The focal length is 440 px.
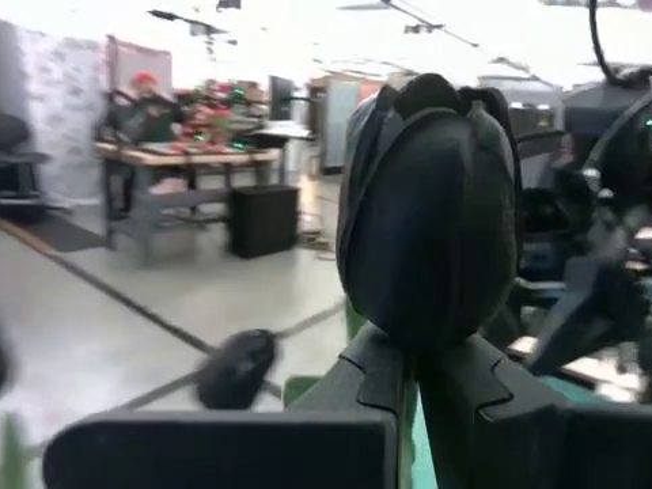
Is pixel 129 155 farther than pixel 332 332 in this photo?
Yes

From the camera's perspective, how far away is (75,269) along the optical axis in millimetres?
3361

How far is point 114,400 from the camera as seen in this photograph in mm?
2004

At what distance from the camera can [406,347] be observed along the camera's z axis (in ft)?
0.26

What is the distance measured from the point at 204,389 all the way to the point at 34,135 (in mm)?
4866

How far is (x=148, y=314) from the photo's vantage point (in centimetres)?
276.8

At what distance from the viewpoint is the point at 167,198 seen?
3554 millimetres

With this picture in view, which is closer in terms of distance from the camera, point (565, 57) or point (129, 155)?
point (129, 155)

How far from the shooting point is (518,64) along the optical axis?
15.549ft

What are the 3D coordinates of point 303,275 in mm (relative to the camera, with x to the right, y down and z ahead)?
(-168, 244, 3559)

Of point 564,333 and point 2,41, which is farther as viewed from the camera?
point 2,41

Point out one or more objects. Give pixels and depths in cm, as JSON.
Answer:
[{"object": "black tulip", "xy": [429, 204], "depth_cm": 7.6}]

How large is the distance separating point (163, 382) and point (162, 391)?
7.3 centimetres

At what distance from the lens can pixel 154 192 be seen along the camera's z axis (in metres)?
3.52

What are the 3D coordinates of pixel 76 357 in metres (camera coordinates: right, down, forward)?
(-1.223, 0.562, 2.292)

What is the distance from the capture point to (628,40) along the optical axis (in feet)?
13.18

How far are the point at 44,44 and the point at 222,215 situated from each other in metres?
2.19

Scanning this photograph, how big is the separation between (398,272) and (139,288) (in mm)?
3312
